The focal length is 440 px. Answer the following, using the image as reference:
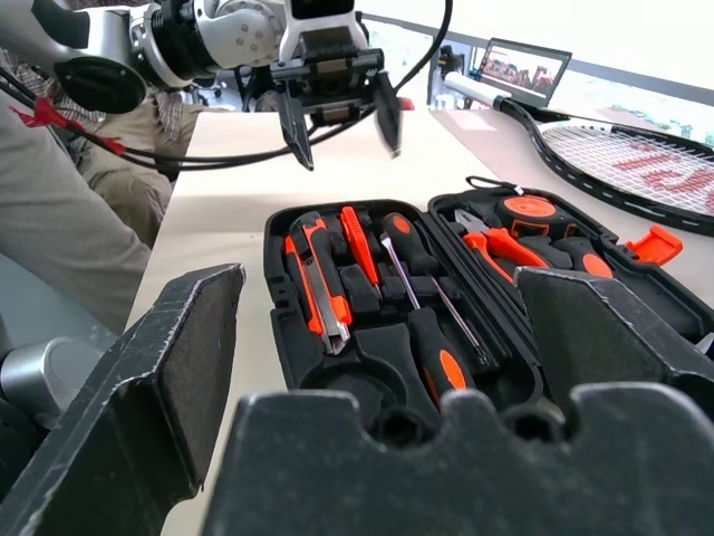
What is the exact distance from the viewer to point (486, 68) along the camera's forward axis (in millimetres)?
1132

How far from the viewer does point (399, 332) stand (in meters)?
0.273

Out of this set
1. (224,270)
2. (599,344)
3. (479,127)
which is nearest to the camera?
(599,344)

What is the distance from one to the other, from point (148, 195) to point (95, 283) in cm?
41.5

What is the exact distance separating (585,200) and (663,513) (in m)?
0.521

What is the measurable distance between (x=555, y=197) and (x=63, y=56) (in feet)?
1.425

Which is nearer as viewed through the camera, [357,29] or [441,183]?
[357,29]

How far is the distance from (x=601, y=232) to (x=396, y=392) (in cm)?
25.2

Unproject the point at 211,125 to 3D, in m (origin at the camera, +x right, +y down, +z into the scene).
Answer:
(-0.217, -0.215, 0.678)

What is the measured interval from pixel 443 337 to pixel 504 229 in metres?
0.145

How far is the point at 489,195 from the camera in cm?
43.3

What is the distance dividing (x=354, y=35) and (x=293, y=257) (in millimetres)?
161

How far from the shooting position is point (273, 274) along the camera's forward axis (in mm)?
315

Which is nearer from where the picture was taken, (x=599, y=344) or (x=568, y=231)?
(x=599, y=344)

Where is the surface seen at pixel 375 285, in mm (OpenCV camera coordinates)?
(16, 14, 322)

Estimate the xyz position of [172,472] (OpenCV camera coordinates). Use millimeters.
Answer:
(-27, 31, 65)

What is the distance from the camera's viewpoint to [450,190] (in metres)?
0.503

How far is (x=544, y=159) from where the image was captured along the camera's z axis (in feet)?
1.882

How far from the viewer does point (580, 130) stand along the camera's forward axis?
0.693 meters

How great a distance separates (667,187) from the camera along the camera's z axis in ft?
1.710

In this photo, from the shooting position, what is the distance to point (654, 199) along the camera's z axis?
1.612 feet

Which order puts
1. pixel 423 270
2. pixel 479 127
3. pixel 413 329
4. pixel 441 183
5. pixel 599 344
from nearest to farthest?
pixel 599 344 → pixel 413 329 → pixel 423 270 → pixel 441 183 → pixel 479 127

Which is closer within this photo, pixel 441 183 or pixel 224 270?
pixel 224 270
